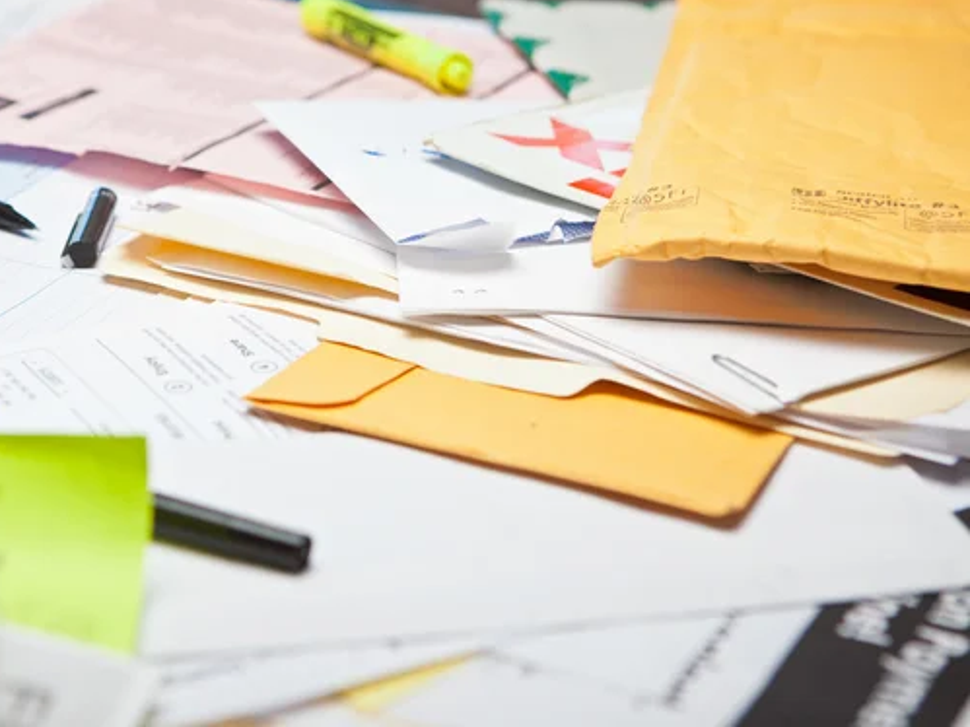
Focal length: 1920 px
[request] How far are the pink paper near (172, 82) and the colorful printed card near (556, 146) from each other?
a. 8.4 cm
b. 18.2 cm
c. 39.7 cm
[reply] b. 18.2 cm
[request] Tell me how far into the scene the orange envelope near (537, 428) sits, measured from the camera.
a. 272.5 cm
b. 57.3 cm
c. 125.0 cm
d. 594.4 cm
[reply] b. 57.3 cm
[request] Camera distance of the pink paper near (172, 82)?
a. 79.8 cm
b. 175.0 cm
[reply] a. 79.8 cm
